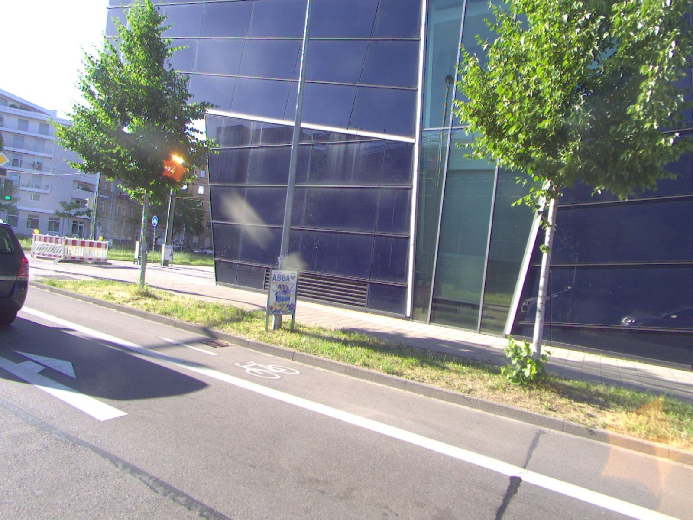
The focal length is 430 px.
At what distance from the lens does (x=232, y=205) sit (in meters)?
15.9

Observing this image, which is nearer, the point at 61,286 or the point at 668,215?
the point at 668,215

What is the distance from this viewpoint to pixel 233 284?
1553 centimetres

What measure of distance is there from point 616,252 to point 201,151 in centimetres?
1050

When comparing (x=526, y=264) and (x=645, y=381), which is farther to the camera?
(x=526, y=264)

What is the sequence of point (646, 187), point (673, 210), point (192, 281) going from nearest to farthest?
point (646, 187)
point (673, 210)
point (192, 281)

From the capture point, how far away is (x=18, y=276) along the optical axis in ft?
19.8

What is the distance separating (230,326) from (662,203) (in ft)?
30.9

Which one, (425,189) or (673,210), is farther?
(425,189)

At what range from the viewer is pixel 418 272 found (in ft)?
39.4

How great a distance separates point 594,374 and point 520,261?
139 inches

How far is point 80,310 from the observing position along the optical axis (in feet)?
29.7

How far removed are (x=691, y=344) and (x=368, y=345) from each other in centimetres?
667

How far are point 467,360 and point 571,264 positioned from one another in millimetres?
3968

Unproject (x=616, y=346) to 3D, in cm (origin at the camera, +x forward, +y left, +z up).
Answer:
(948, -596, -185)

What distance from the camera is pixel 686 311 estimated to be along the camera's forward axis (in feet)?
29.2

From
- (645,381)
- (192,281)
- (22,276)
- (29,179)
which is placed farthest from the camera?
(29,179)

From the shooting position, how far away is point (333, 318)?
1100 centimetres

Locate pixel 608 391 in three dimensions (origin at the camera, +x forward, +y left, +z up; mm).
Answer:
(6593, -4042, -1943)

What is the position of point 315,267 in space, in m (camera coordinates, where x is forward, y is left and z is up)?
(13.71, 1.00, -0.24)

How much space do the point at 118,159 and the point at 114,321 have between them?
15.3 feet

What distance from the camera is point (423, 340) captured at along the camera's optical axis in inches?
365

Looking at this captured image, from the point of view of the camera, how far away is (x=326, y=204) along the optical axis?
13614 mm
